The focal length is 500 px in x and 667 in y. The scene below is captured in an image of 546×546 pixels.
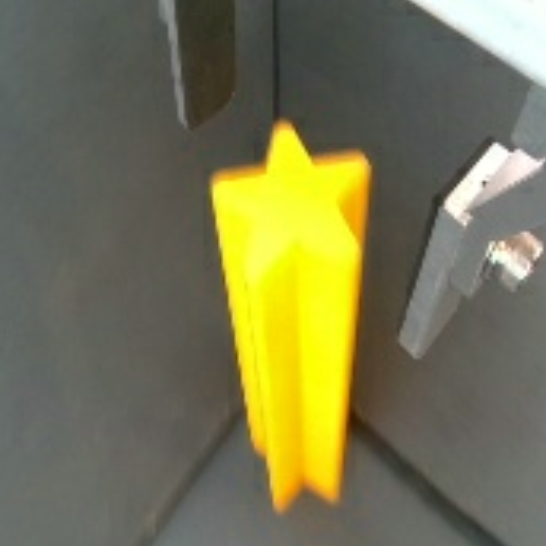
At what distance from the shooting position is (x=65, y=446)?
0.771 ft

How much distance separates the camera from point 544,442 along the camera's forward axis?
0.760 feet

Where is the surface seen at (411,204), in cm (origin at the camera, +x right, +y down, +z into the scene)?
(7.3, -2.7, 26.5)

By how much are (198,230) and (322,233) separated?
5.30 inches

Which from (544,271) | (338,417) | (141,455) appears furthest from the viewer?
(141,455)

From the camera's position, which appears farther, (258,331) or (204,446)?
(204,446)

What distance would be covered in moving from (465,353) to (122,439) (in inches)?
6.96

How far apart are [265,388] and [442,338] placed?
112 mm

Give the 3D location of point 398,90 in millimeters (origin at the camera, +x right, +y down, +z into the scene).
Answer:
(67, -73, 269)

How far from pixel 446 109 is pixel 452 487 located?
0.478ft

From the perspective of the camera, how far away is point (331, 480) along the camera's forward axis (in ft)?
0.833

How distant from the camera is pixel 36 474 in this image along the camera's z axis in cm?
22.8

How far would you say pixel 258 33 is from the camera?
30.3cm

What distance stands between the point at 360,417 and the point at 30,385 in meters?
0.175

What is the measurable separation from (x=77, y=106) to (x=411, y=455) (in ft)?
0.713

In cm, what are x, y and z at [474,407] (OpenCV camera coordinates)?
(10.1, 5.1, 24.7)

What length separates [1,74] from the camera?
0.228 m

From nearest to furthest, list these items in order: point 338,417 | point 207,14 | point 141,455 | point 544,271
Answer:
point 207,14, point 338,417, point 544,271, point 141,455

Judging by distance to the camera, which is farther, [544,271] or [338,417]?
[544,271]

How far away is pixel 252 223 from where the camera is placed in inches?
6.33

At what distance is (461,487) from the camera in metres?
0.250

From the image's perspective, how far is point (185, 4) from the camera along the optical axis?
0.466 ft

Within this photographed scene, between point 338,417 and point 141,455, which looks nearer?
point 338,417
